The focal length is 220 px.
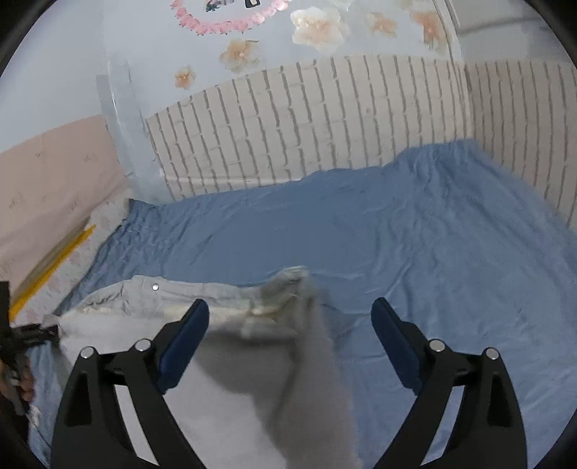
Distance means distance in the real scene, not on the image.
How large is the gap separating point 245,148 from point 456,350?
1.093 m

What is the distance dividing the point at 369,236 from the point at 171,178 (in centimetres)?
110.3

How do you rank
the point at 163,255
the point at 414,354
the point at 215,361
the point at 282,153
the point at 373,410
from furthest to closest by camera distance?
the point at 282,153
the point at 163,255
the point at 215,361
the point at 373,410
the point at 414,354

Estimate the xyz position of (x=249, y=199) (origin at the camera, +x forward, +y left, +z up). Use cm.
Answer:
(95.0, 17.7, 16.4)

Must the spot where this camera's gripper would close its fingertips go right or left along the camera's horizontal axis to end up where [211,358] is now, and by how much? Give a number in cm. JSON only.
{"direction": "left", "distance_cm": 12.8}

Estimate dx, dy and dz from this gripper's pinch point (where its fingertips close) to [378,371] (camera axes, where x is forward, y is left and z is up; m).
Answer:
(0.156, -0.137, -0.172)

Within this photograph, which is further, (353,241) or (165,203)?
(165,203)

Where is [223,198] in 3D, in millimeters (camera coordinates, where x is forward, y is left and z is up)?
(1028, 322, 186)

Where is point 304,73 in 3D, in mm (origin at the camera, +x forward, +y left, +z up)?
(778, -62, 710)

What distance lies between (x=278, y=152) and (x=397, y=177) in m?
0.554

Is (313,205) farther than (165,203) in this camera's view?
No

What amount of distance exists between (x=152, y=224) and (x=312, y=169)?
0.854m

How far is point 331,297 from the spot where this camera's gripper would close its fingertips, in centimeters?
33.1

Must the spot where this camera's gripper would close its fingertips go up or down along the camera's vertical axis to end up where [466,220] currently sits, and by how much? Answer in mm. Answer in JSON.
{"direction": "up", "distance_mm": 84}

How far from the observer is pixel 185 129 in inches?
37.94

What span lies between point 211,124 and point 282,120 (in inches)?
13.92

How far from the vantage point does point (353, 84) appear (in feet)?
2.568

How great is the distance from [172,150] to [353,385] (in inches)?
49.83

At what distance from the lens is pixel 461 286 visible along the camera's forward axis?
13.83 inches

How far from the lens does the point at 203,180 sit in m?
1.121

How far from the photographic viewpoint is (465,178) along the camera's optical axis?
2.039ft

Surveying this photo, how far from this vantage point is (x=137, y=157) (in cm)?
104.8

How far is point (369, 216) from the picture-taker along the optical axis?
641 millimetres

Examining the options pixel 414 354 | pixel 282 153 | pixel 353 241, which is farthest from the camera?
pixel 282 153

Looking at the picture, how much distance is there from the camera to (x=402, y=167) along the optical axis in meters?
0.824

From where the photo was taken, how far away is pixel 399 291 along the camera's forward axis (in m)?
0.399

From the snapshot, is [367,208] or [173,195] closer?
[367,208]
